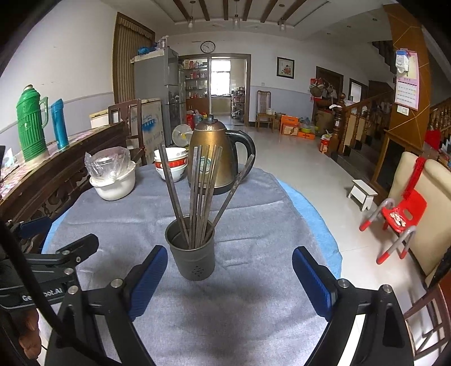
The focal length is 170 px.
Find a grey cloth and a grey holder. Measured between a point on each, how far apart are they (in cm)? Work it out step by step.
Grey cloth: pixel (251, 313), depth ~ 24.3 cm
Grey holder: pixel (194, 263), depth ~ 26.2 cm
Offset in the image plane ~ 12.7 cm
Depth offset = 26.2 - 24.3 = 1.9 cm
Distance = sqrt(offset in the image plane**2 + depth offset**2) = sqrt(12.7**2 + 1.9**2) = 12.8 cm
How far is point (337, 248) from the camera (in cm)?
34.4
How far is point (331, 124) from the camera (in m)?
3.50
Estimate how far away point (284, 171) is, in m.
2.08
